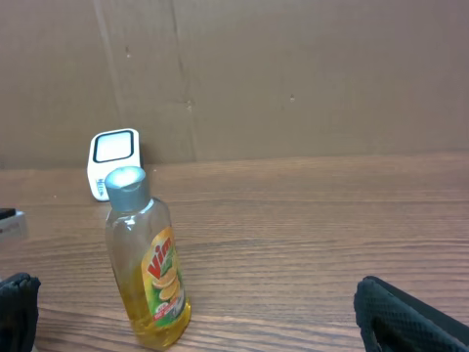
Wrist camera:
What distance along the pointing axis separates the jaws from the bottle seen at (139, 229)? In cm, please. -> 12.9 cm
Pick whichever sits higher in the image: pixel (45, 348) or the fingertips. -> the fingertips
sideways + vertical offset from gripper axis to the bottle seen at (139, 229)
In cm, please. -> left 5.0 cm / down 6.6 cm
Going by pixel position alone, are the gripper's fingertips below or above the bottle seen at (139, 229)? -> below
